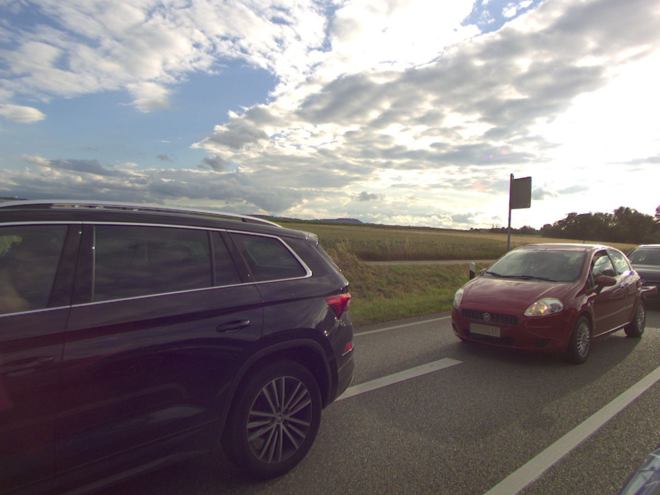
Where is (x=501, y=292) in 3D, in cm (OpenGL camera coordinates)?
(224, -57, -584)

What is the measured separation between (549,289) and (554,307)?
271 millimetres

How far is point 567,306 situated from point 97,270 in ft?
17.0

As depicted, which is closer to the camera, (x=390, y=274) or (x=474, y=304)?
(x=474, y=304)

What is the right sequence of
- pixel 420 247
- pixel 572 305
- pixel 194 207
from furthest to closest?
1. pixel 420 247
2. pixel 572 305
3. pixel 194 207

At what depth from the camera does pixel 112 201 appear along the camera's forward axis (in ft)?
7.88

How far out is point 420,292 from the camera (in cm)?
1386

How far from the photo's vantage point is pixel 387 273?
14.9m

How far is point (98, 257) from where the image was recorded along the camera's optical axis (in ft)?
7.46

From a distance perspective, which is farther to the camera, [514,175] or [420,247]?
[420,247]

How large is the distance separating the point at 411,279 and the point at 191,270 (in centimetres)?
1261

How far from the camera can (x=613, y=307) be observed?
20.5 ft

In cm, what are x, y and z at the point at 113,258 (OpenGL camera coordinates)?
(-118, -6, -234)

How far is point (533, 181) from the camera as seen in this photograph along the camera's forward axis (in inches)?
574

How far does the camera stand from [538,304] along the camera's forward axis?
556 cm

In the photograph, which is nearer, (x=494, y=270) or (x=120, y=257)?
(x=120, y=257)

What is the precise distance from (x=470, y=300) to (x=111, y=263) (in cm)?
477

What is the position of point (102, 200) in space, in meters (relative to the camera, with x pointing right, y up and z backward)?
(-1.21, 0.24, -2.28)

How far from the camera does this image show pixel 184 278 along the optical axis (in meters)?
2.60

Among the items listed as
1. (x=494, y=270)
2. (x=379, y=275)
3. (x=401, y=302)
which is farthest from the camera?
(x=379, y=275)

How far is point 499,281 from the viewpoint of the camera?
619cm

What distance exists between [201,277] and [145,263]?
1.37 ft

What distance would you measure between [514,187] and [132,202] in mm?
14888
